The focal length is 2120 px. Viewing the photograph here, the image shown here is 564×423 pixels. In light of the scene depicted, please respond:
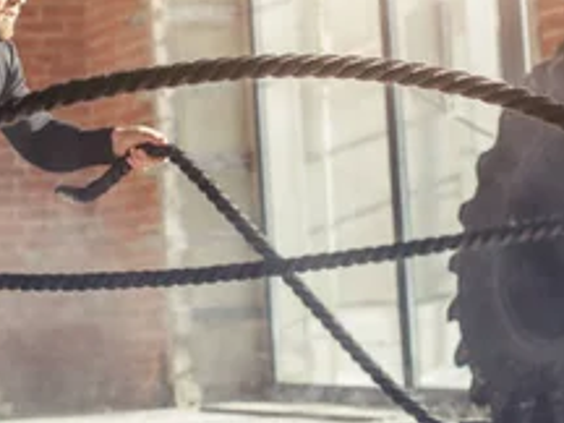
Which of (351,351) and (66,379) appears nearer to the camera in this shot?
(351,351)

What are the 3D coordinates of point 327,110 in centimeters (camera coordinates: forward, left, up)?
(1059, -23, 50)

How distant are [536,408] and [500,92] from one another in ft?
12.6

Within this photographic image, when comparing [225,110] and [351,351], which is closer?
[351,351]

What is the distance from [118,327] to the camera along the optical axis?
1169cm

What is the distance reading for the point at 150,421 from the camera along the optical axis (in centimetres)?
1031

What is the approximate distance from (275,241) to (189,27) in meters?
1.22

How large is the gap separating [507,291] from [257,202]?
4.48 meters

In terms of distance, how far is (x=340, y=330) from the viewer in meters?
4.88

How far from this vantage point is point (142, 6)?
11.2 metres

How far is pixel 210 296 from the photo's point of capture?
11.4 metres

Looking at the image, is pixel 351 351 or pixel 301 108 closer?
pixel 351 351

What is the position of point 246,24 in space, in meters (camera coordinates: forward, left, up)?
(11.26, 0.19, 0.99)

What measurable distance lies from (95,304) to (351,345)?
6938 millimetres

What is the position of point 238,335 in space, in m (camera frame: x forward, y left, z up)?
(11.37, 0.23, -0.66)

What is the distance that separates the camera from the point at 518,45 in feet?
25.8

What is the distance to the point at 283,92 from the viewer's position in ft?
36.4

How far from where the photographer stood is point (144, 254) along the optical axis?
449 inches

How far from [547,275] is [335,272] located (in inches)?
137

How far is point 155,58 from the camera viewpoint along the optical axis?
36.1 feet

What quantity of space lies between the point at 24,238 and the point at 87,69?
3.39 ft
